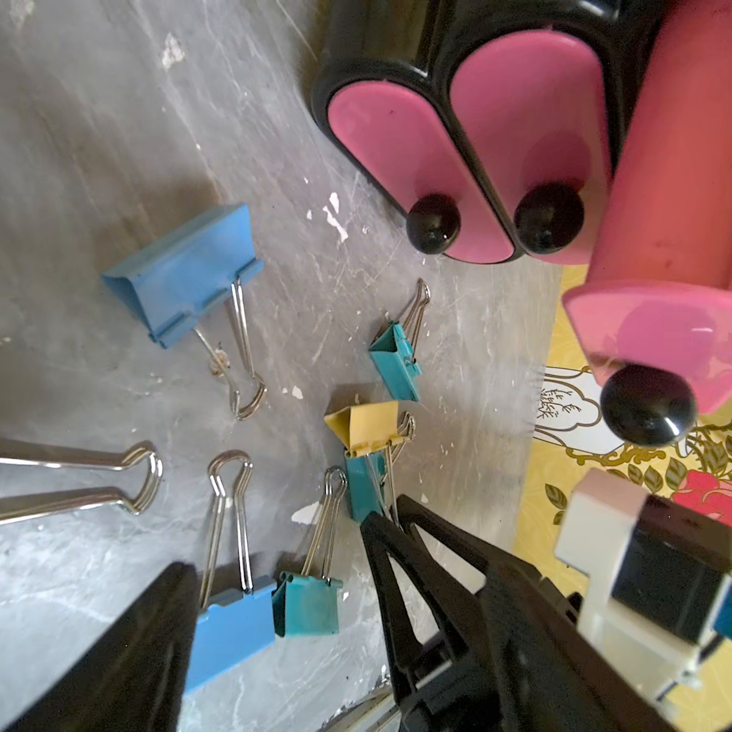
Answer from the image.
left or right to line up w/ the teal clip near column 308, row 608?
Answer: left
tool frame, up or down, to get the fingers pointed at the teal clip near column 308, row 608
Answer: down
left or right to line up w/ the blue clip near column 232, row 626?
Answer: left
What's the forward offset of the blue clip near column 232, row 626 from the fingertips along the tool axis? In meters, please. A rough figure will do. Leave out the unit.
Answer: 0.04
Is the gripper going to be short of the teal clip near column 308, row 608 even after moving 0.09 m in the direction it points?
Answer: no
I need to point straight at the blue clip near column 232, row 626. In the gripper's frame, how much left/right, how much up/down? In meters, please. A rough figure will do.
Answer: 0.04 left; 0.08 down
